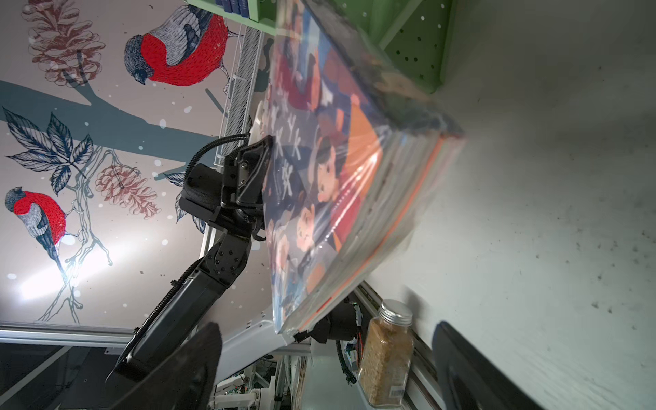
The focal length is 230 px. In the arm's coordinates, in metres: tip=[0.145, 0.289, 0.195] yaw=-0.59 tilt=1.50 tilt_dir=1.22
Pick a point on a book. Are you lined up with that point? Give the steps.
Book: at (319, 178)
Going straight down, the gripper lands at: (630, 371)
Error right in the picture: about 0.036 m, ignoring height (the point only appears left of the landing spot because of the viewpoint)
Error up in the picture: about 0.049 m
Picture right, in the arm's axes = (cos(yaw), sin(yaw)) = (cos(-0.59), sin(-0.59)) = (0.831, -0.556)
Picture up, in the arm's axes = (-sin(yaw), cos(yaw)) = (0.556, 0.831)
Move = error right * picture right + error up * picture up = 0.036 * (0.831, -0.556) + 0.049 * (0.556, 0.831) = (0.057, 0.021) m
Goal = tip + move = (0.145, 0.289) + (0.057, 0.021) = (0.202, 0.310) m
Length of the move = sqrt(0.057^2 + 0.021^2) = 0.061 m
Lined up (within 0.02 m)? 0.061 >= 0.02, so no
